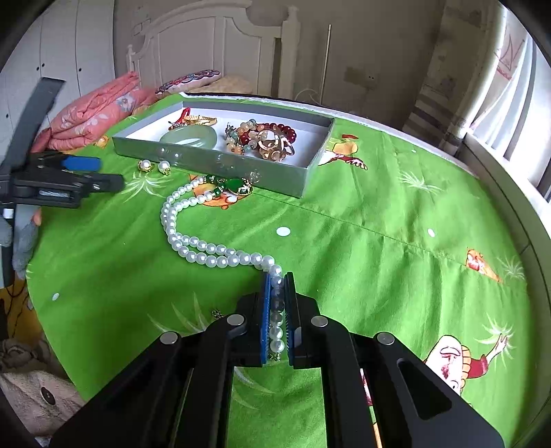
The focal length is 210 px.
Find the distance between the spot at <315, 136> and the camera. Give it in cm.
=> 28.7
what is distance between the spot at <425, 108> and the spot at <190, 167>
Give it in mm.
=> 807
